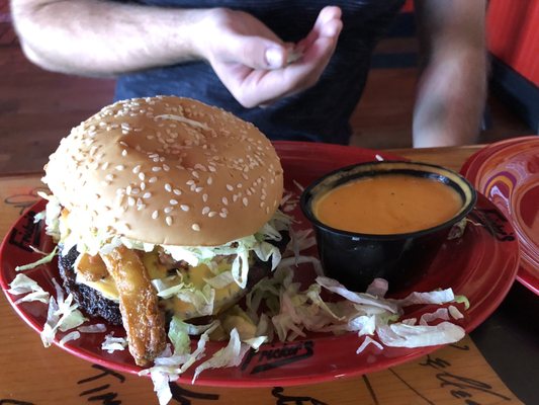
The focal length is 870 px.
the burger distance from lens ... 15 in.
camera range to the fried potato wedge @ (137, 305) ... 15 in.
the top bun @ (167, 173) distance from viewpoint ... 15 in.
